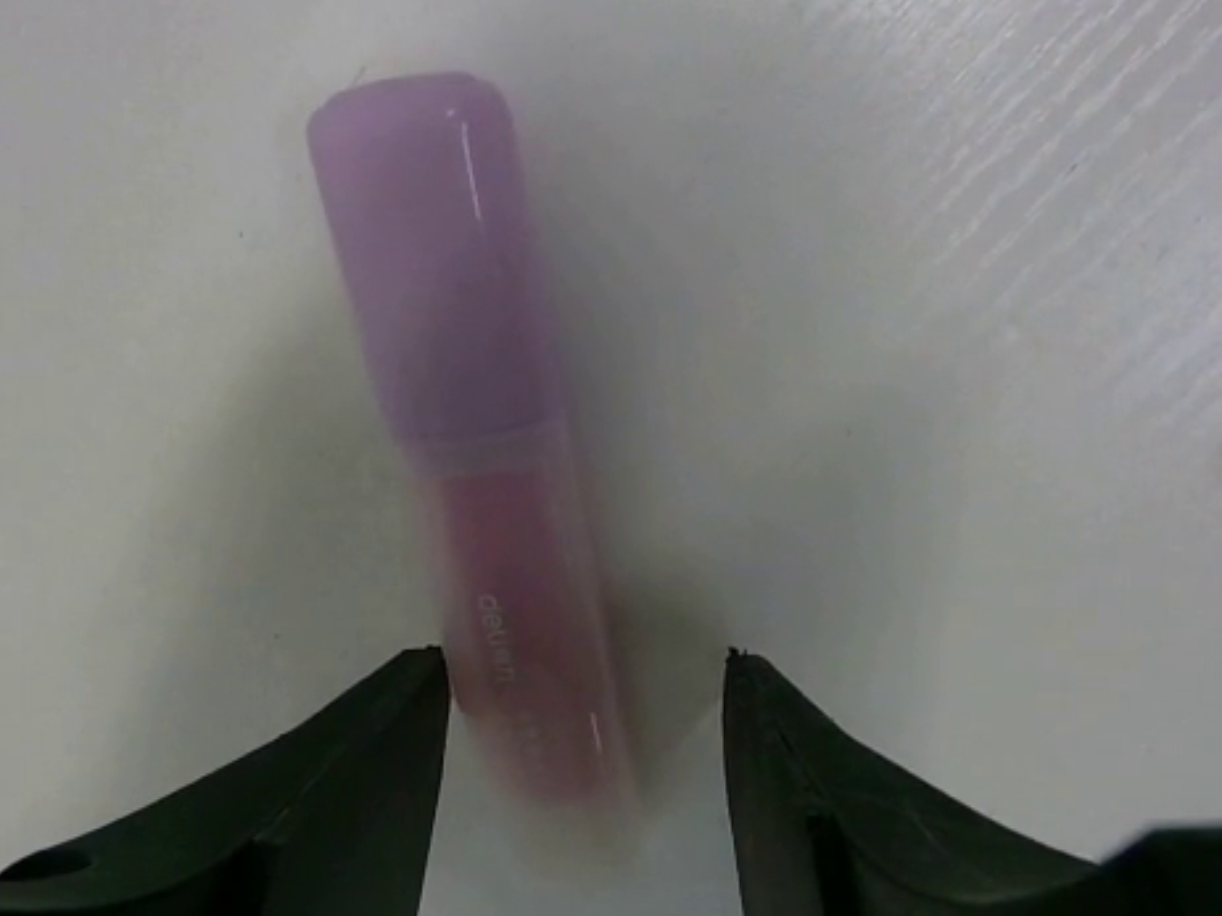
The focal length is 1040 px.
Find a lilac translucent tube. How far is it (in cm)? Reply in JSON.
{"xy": [460, 360], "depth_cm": 12.7}
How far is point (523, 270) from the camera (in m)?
0.13
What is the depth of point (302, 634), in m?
0.16
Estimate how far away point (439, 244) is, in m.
0.12
